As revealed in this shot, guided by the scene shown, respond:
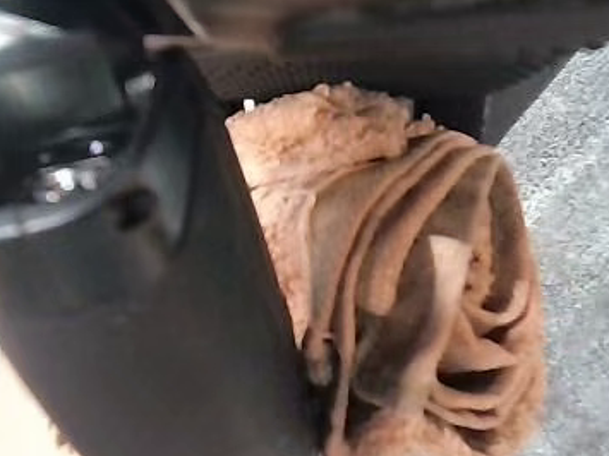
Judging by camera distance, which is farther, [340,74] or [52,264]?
[340,74]

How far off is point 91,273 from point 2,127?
18 mm

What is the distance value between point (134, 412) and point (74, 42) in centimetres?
4.7

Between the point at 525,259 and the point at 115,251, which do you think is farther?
the point at 525,259

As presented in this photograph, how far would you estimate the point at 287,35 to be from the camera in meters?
0.061

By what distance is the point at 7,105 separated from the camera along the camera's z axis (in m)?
0.057

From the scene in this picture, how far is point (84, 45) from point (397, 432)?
0.066 meters

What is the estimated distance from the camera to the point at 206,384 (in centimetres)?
7.3

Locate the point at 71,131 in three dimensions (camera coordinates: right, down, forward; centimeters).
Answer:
(-2.6, -1.1, 5.8)

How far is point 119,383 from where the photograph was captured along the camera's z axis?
67mm

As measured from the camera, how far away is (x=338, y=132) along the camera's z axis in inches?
3.07

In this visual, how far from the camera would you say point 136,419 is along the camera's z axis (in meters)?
0.071

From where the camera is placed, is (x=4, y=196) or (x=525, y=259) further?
(x=525, y=259)

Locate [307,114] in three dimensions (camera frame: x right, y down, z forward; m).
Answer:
(0.000, -0.017, 0.079)

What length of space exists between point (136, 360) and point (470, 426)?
0.173ft

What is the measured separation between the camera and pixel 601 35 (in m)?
0.061

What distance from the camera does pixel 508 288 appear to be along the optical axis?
0.263ft

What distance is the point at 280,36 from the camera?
0.203 feet

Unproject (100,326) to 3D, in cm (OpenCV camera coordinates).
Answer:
(-2.4, 1.2, 6.1)

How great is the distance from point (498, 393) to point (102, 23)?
7.3 centimetres
